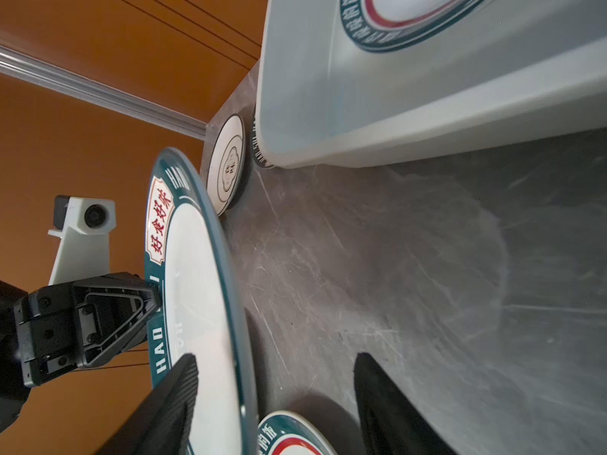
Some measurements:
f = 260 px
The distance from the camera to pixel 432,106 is 0.10 m.
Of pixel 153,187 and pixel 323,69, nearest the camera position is pixel 153,187.
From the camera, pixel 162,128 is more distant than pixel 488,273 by 0.59 m.
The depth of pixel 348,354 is 0.23 m.
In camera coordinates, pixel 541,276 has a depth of 0.14 m.
